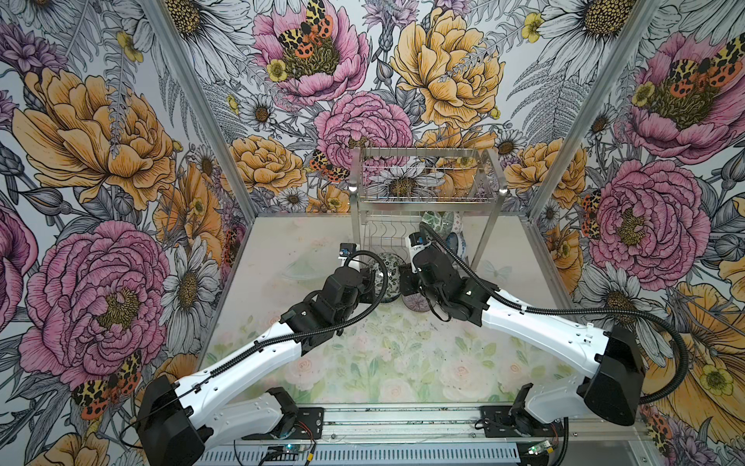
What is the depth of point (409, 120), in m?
0.96
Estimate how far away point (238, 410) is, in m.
0.55
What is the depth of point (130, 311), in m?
0.66
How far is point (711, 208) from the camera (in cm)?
60.8
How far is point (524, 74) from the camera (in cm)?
86.4
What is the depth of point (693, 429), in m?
0.65
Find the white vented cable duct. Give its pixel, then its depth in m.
(488, 454), 0.719 m
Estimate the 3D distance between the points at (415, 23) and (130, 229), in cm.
85.2
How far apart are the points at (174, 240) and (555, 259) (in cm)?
128.1
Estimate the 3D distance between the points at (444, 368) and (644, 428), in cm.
51.8
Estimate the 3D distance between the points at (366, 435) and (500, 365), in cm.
42.0
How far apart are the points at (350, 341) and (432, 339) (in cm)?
24.8
